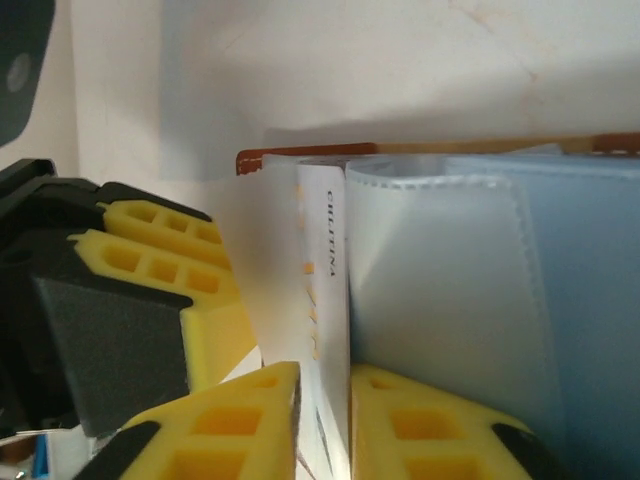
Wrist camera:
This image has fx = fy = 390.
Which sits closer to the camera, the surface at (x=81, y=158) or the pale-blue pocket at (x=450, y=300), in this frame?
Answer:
the pale-blue pocket at (x=450, y=300)
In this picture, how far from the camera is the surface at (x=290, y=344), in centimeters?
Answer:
10.8 centimeters
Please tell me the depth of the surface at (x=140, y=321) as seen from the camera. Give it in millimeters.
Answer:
100 millimeters
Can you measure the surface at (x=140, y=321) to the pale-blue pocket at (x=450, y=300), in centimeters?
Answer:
7.5 centimeters
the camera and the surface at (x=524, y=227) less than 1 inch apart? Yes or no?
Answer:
no
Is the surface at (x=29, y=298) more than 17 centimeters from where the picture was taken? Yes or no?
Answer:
no
